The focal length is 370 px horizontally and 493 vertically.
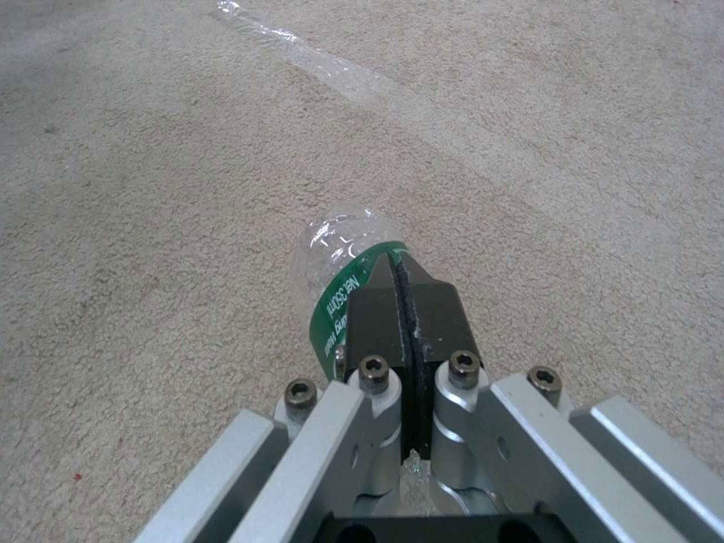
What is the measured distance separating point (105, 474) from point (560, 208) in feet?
0.986

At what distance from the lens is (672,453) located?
6.7 centimetres

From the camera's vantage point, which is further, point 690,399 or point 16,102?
point 16,102

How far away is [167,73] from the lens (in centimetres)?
34.6

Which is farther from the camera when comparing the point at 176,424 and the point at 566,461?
the point at 176,424

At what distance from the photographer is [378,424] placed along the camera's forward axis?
3.45 inches

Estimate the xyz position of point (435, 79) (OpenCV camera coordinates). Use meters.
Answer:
(0.066, -0.135, 0.341)

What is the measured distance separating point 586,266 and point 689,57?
0.832ft

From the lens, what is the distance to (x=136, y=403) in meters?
0.192

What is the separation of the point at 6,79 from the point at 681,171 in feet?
1.935

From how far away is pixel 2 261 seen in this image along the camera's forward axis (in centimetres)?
23.9

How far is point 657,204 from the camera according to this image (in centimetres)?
26.6

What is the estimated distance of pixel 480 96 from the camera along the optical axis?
0.329m

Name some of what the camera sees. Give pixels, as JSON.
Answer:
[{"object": "green label", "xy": [341, 273]}]

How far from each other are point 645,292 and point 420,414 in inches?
8.18

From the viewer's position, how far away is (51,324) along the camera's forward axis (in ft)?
0.707

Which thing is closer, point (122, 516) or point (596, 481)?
point (596, 481)

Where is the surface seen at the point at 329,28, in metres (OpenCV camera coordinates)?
(-0.037, -0.191, 0.381)
